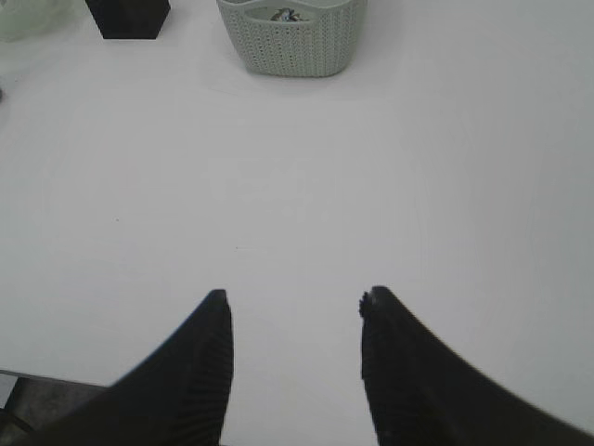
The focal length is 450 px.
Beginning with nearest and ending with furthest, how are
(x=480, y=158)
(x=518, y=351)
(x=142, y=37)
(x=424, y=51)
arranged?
1. (x=518, y=351)
2. (x=480, y=158)
3. (x=424, y=51)
4. (x=142, y=37)

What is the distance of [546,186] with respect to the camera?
15.77 inches

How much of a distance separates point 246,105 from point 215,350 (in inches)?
16.61

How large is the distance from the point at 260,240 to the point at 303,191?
0.06m

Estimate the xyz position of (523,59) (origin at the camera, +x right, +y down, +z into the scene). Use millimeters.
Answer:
(244, -159, 499)

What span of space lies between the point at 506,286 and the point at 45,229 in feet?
1.30

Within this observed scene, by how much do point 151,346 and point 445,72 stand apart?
39.9 cm

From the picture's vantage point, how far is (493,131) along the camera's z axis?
0.44m

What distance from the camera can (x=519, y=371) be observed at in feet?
1.03

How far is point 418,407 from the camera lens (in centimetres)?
7.4

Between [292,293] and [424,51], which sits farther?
[424,51]

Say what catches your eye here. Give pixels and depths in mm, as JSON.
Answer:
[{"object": "basket", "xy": [292, 36], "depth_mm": 456}]

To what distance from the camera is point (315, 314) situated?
1.148 ft

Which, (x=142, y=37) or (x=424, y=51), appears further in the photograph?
(x=142, y=37)

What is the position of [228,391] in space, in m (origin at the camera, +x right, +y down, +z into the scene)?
(-0.017, 0.046, 0.112)

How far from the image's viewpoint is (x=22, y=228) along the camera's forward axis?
0.42m

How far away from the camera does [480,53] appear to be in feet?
1.67

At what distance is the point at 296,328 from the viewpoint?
0.34m
